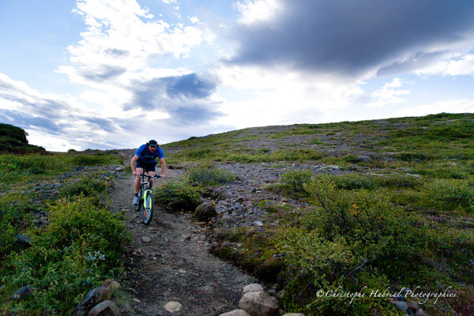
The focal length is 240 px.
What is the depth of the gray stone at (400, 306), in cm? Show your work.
Opposite edges: (392, 303), (407, 304)
Actual size ≈ 21.9 cm
Size in pixels = √((407 − 392)² + (304 − 303)²) = 15 px
Distance = focal length × actual size ÷ size in pixels = 240 × 21.9 ÷ 15 = 350.4 cm
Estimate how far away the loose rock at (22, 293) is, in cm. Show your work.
Opposite edges: (12, 299), (33, 285)
Actual size ≈ 38.5 cm
Size in pixels = √((33 − 12)² + (299 − 285)²) = 25 px
Distance = focal length × actual size ÷ size in pixels = 240 × 38.5 ÷ 25 = 369.6 cm
